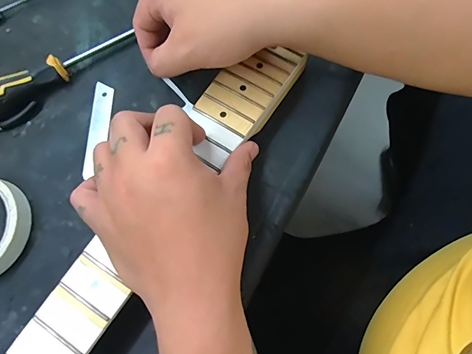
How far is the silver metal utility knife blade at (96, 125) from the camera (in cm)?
33.9
